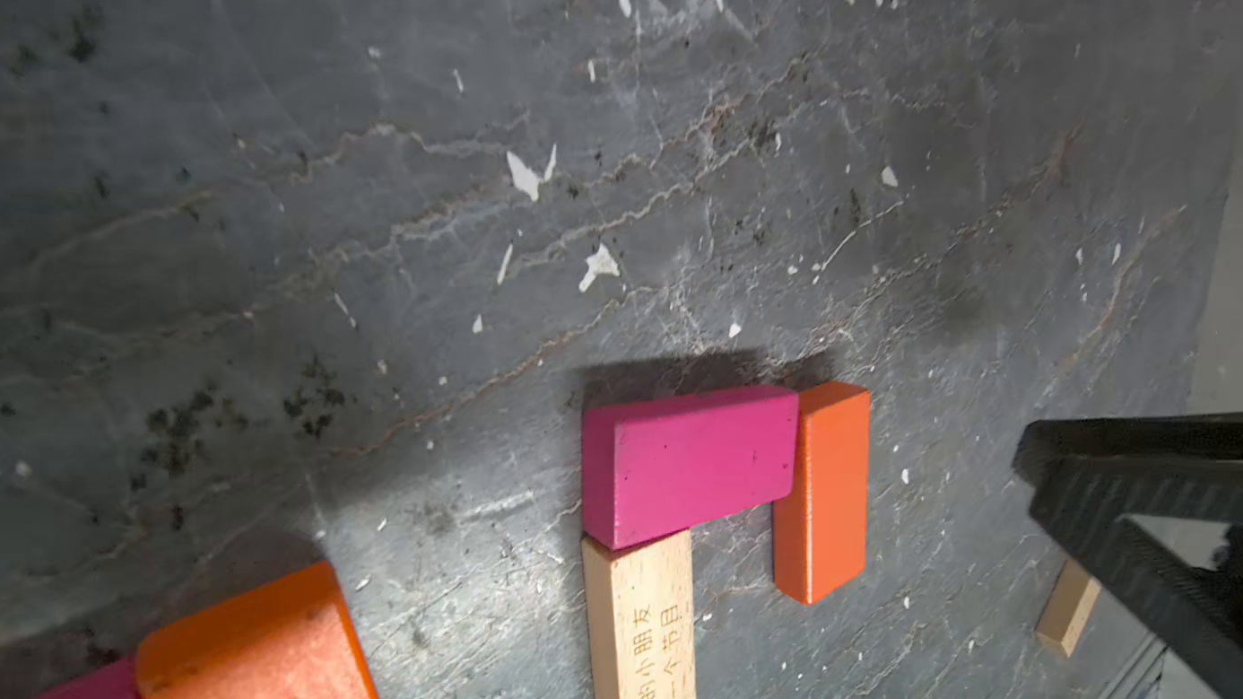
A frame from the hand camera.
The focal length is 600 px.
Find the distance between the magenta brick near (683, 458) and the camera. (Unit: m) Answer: 0.139 metres
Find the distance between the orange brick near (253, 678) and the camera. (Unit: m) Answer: 0.095 metres
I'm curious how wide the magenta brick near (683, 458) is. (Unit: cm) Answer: 3.1 centimetres
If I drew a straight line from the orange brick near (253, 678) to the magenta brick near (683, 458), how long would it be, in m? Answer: 0.088 metres
